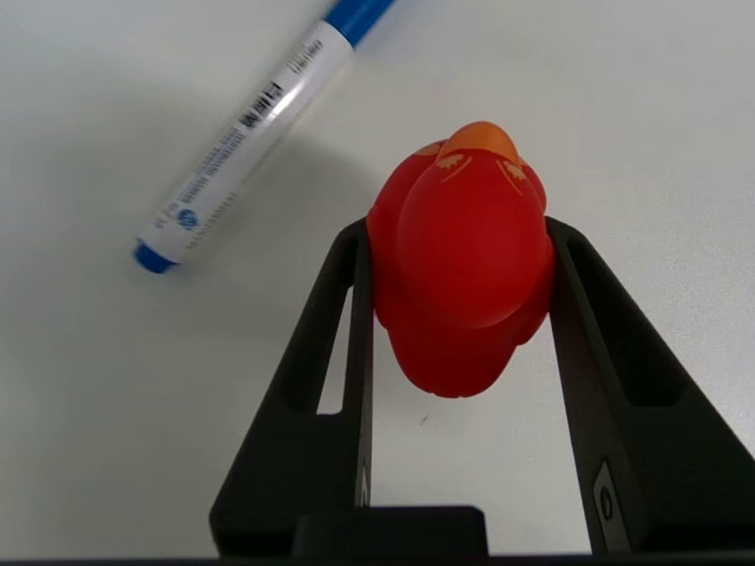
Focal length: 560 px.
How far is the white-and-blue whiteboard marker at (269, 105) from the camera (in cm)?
18.7
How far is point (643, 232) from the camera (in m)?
0.197
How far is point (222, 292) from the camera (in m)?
0.205
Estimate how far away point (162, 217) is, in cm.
19.2
